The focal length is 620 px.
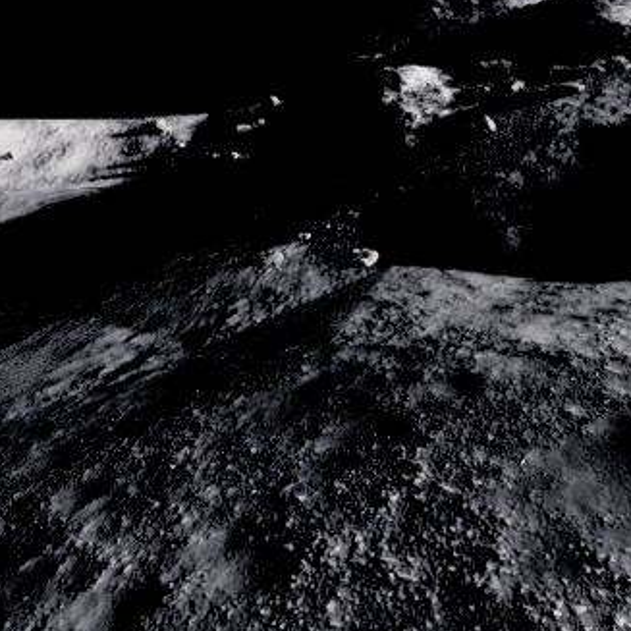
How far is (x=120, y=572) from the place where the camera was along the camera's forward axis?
499cm

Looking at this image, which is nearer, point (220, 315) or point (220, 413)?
point (220, 413)

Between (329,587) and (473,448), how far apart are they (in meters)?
2.02

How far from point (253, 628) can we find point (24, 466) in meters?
5.08

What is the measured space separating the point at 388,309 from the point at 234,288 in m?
5.89

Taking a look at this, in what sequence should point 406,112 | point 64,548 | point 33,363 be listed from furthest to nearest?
point 406,112 → point 33,363 → point 64,548

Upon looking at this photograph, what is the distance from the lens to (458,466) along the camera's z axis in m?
5.21

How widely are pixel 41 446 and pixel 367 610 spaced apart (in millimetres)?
6193

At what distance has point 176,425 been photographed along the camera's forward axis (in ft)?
25.6

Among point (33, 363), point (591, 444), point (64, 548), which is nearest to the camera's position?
point (591, 444)

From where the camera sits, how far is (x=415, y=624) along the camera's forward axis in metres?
3.55

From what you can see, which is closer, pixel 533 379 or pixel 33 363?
pixel 533 379

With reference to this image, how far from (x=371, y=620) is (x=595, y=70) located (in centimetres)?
3044

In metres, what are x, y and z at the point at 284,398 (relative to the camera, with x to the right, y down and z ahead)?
(-0.37, 1.08, 7.84)

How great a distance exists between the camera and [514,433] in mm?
5505

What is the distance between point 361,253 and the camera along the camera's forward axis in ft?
55.5

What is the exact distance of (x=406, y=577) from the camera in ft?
13.1

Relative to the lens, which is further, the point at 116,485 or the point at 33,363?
the point at 33,363

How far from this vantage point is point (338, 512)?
4.99 meters

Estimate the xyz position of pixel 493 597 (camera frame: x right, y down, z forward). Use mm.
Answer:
(1117, 1782, 3588)

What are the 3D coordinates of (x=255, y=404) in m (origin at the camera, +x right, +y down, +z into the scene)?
(-0.73, 1.16, 7.88)

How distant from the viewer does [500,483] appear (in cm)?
478

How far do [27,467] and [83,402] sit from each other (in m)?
2.99
